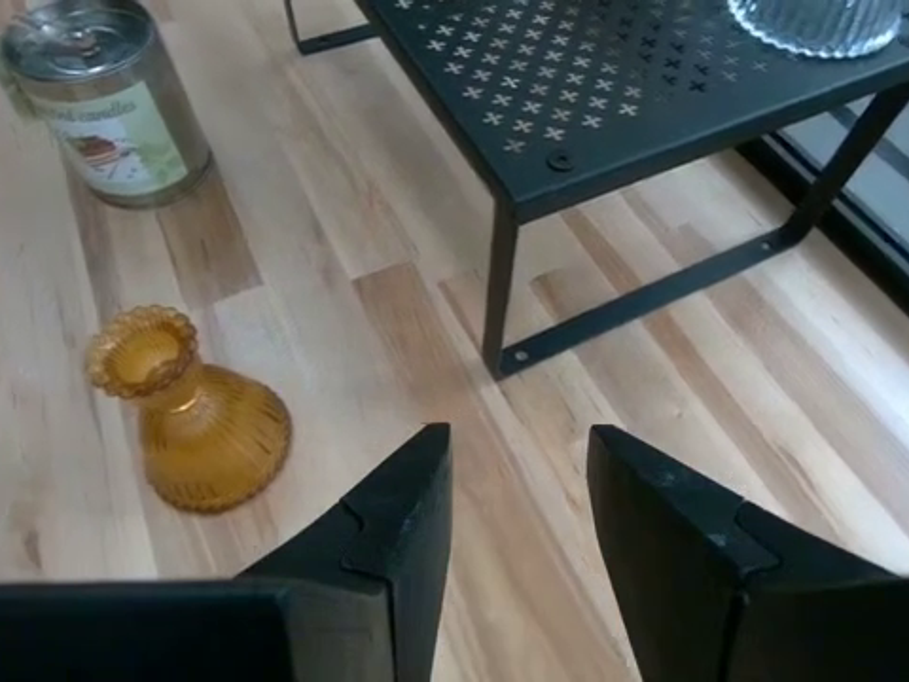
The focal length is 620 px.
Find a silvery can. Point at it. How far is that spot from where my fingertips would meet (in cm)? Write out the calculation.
Where the fingertips would meet: at (532, 448), depth ≈ 10.9 cm
Silvery can: at (101, 105), depth ≈ 30.9 cm
Ahead = object depth − fingertip depth = 30.9 − 10.9 = 20.0 cm
Right of the fingertips ≈ -19.9 cm
Down from the fingertips ≈ -13.9 cm
Distance = √(ahead² + right² + down²) = √(20.0² + (-19.9)² + (-13.9)²) = 31.5 cm
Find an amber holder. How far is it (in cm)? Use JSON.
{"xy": [196, 427], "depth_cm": 24.5}
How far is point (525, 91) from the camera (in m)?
0.226
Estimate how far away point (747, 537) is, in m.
0.065
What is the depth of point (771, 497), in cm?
28.6
